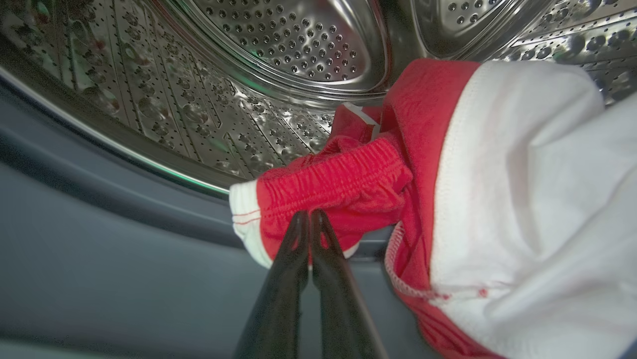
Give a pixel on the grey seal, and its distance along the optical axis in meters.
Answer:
[100, 239], 0.092 meters

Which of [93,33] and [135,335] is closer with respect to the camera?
[135,335]

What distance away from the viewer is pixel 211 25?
1.044 feet

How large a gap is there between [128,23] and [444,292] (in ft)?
1.109

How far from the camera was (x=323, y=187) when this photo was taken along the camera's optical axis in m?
0.110

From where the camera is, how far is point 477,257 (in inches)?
4.03

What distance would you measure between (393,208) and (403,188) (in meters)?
0.012

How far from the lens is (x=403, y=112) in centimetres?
12.0

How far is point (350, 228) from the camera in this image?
11.8cm

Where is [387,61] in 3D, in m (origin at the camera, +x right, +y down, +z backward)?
(0.095, -0.182, -0.342)

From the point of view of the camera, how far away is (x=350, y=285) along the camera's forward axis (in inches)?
2.67

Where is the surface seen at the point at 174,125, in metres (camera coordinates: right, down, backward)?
(-0.144, -0.064, -0.237)

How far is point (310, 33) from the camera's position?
0.324 meters

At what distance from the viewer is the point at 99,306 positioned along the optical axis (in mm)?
79

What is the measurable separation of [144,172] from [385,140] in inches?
4.83

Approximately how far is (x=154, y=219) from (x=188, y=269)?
29 mm

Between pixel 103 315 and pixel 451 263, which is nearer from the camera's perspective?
pixel 103 315

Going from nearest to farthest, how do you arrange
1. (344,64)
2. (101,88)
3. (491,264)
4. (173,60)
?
(491,264), (101,88), (173,60), (344,64)
